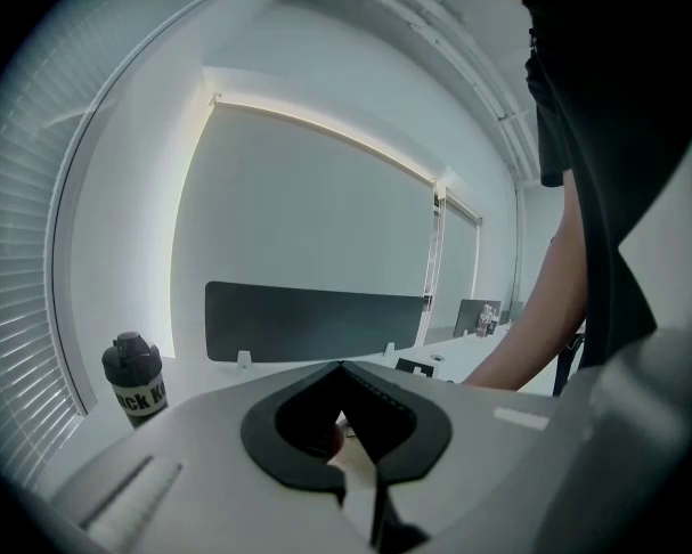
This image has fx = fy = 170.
[request] Tell me which of the point at x=187, y=218 and the point at x=489, y=265 sits nearer to the lens. Answer in a sentence.
[reply] The point at x=187, y=218 is closest.
[request] 210 cm: is the point at x=493, y=258 farther than that from the camera?
[reply] no
[request] Please report the distance between the lens and the point at x=316, y=121. Answer in cm. Roughly is fine. Tell me briefly.
[reply] Depth: 64 cm.
[request] please estimate depth for the point at x=233, y=244
Answer in cm. Roughly is fine. Tell me briefly.
[reply] Close to 55 cm.
[request] Say the depth of the point at x=343, y=160. Answer in cm. Roughly is fine. Answer in a sentence.
[reply] It's 72 cm away.
[request] Estimate the real-world distance between the point at x=187, y=218 and the point at x=233, y=244. Answer in cm. Roughly is fine. Tell me briefly.
[reply] 20 cm or so.
[request] Distance between the point at x=343, y=160 and the point at x=316, y=121 please
Answer in cm. Roughly is fine. Tell me briefly.
[reply] 23 cm
